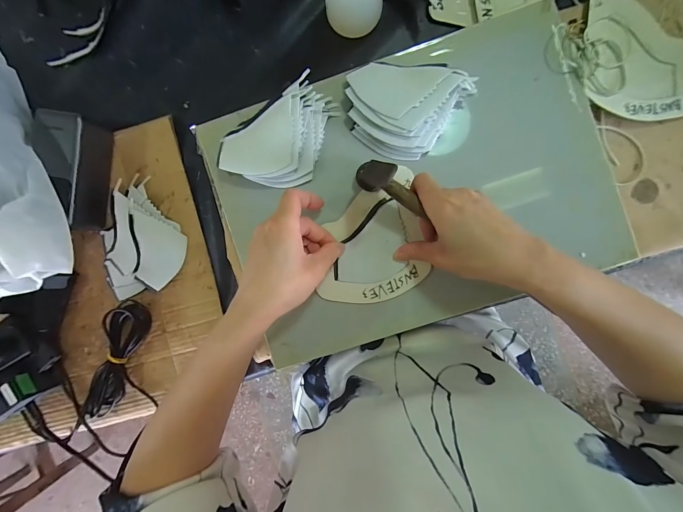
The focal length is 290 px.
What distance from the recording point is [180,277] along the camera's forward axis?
1.229ft

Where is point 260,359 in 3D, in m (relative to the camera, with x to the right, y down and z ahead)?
(-0.099, 0.126, 0.352)

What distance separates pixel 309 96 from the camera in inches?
12.14

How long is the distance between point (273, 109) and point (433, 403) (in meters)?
0.315

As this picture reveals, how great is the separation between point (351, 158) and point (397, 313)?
0.582ft

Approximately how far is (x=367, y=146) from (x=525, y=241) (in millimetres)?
182

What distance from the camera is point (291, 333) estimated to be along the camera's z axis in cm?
32.3

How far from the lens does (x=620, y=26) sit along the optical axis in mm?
315

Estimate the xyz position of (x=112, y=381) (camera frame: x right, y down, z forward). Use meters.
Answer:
(-0.290, 0.159, 0.369)

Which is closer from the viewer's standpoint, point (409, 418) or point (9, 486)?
point (409, 418)

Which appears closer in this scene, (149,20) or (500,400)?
(500,400)

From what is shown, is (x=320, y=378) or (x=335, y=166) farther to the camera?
(x=320, y=378)

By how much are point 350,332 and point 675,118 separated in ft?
1.397

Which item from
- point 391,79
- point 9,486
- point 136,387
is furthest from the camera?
point 9,486

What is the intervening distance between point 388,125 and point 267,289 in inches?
7.85

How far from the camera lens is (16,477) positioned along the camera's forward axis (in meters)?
1.093

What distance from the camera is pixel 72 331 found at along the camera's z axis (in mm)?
383

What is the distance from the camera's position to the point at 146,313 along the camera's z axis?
0.370 meters

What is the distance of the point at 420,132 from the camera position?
295mm

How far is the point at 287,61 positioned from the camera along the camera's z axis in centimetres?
35.6

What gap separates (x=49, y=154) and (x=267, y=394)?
3.256 feet

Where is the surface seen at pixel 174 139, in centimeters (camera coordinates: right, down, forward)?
(-21.2, -14.7, 36.8)

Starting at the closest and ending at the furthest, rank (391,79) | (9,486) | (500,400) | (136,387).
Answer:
1. (500,400)
2. (391,79)
3. (136,387)
4. (9,486)
